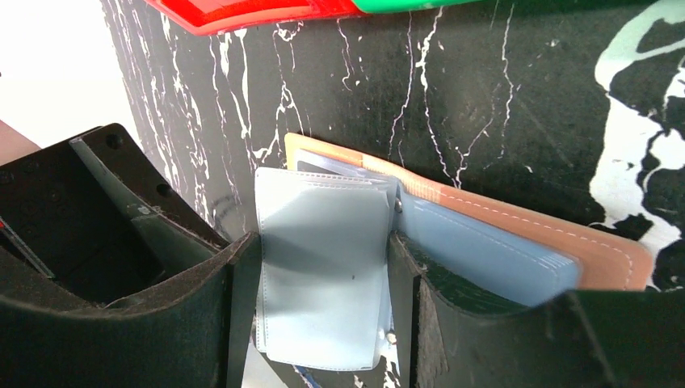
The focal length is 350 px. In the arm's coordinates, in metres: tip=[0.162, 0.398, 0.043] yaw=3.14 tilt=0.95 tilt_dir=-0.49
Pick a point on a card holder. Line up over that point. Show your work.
Card holder: pixel (324, 217)
Spot straight below the gripper: (324, 239)
Error right in the picture ≈ 0.004 m
Error up in the picture ≈ 0.013 m
Picture right, in the arm's axes = (cos(yaw), sin(yaw)) = (cos(3.14), sin(3.14)) = (-1.000, 0.002)
Picture up, in the arm's axes = (-sin(yaw), cos(yaw)) = (-0.002, -1.000)
Move = error right × picture right + error up × picture up = 0.004 × (-1.000, 0.002) + 0.013 × (-0.002, -1.000) = (-0.004, -0.013) m
Target = tip + move = (0.162, 0.398) + (-0.004, -0.013) = (0.158, 0.385) m
Distance to move = √((-0.004)² + (-0.013)²) = 0.014 m
Lined up before the move (within 0.02 m)? 0.014 < 0.02, so yes
